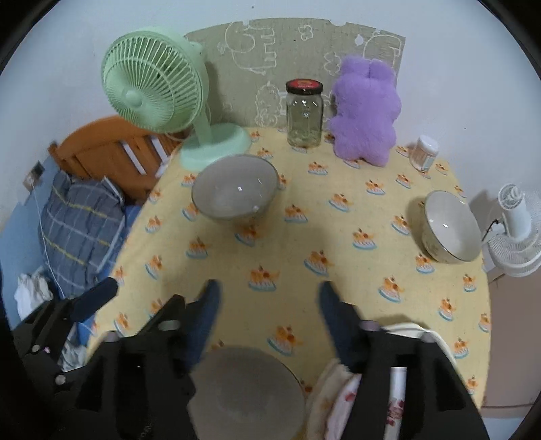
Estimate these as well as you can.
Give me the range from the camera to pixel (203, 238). About 32.3 cm.
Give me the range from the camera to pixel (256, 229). About 32.3 cm.
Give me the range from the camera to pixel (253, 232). About 32.1 cm.
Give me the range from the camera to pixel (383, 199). About 33.3 cm.
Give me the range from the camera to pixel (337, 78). About 33.7 cm.
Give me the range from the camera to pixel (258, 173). About 31.5 cm.
